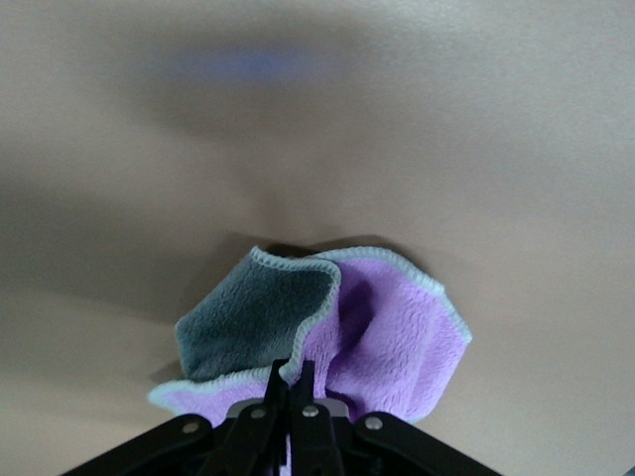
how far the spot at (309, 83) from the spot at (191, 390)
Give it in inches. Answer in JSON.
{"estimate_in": 5.9}
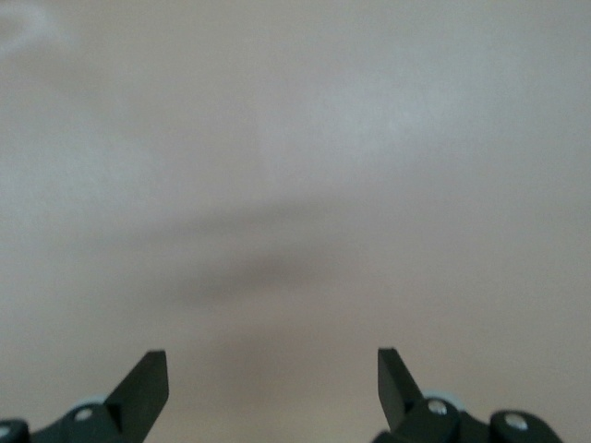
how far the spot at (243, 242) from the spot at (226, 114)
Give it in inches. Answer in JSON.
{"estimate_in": 8.0}
